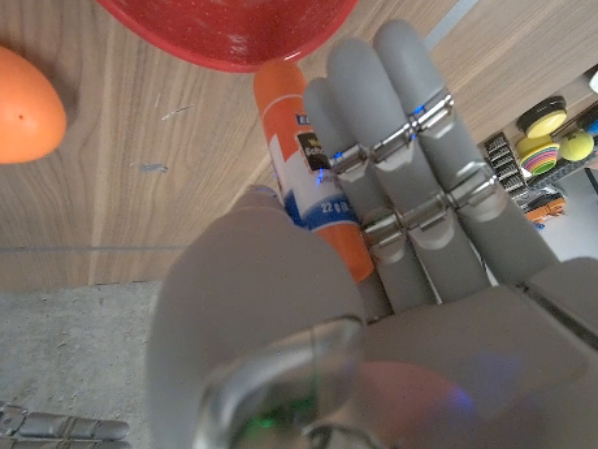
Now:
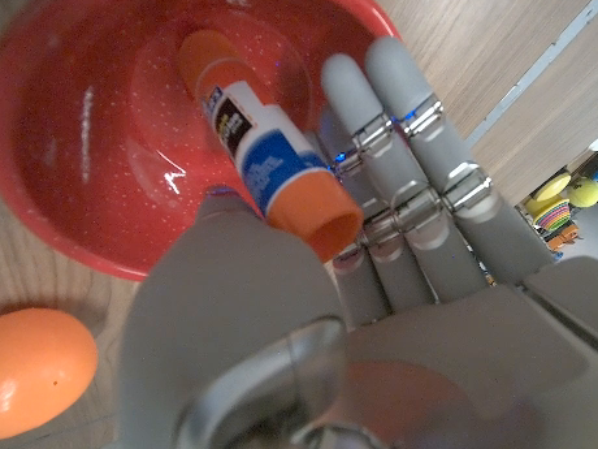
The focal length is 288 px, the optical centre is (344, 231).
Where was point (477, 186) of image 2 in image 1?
moved
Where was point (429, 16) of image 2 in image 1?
out of view
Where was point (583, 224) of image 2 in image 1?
[570, 200]
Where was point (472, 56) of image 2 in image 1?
out of view
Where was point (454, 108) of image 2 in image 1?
out of view
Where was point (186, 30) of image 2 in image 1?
out of view
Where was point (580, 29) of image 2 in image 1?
out of view
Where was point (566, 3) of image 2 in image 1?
out of view
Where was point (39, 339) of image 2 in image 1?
[4, 68]
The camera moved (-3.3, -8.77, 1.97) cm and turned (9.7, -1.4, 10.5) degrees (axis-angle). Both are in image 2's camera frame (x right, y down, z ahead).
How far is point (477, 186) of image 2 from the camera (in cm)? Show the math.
Match in image 1: it moved, so can't triangulate
Depth ≈ 8.5 cm
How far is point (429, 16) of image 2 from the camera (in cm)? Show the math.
Match in image 1: out of view, so can't triangulate
Depth ≈ 16.2 cm
